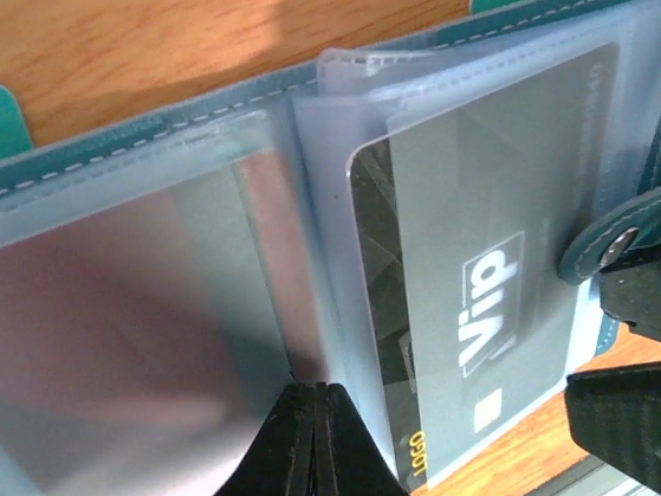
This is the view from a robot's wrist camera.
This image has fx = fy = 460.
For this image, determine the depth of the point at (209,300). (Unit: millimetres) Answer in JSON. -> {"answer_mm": 74}
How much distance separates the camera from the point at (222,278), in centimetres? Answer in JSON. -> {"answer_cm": 7.4}
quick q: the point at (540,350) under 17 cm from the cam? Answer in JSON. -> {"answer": true}
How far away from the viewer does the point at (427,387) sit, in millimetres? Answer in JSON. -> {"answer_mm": 90}
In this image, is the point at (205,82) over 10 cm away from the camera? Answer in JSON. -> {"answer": false}
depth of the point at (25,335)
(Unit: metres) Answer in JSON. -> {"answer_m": 0.063}
